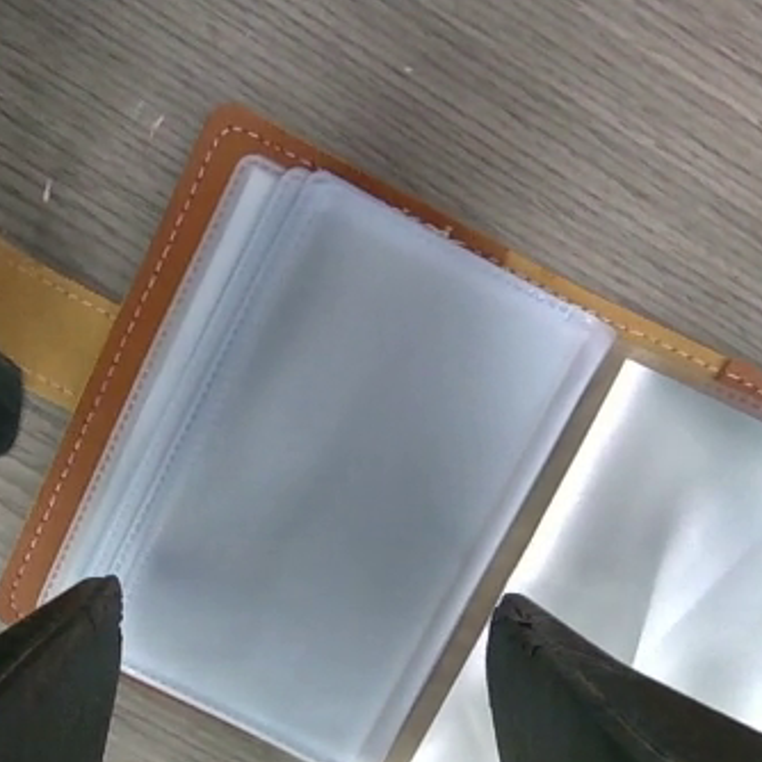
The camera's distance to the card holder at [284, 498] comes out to 157 millimeters.
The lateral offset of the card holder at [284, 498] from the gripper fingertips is 3 millimeters left.
